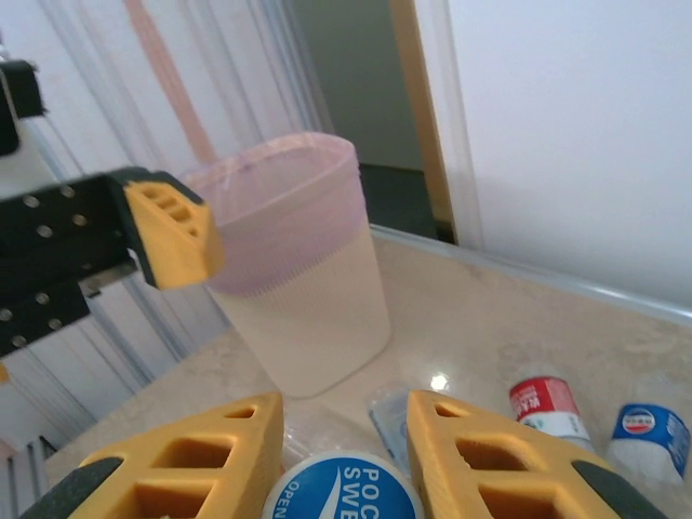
<question>Can you tell how much farther the camera is from the spot at pixel (213,387) than from the spot at pixel (564,98)? A rough figure will do. Don't use digits.</question>
<answer>ten centimetres</answer>
<question>Can you tell how much farther the camera is from the spot at pixel (54,363) than from the spot at pixel (462,411)? A rough figure will do. Don't use digits.</question>
<answer>sixty-two centimetres</answer>
<question>Can you tell how much farther the camera is from the spot at pixel (577,136) than from the spot at pixel (209,218)? A rough figure will do. Don't use digits.</question>
<answer>forty centimetres</answer>
<question>camera to the spot at pixel (91,253) distance pls
A rough figure will do. Don't use digits.</question>
<answer>twenty-two centimetres</answer>
<question>What is the direct line distance between the spot at pixel (91,253) and the spot at pixel (54,363)? A rough figure will do. Don't use digits.</question>
<answer>sixty-two centimetres</answer>
<question>What's the length of the vector from the spot at pixel (577,136) to the spot at pixel (462,411)? A rough figure will do. Don't use digits.</question>
<answer>sixty-four centimetres</answer>
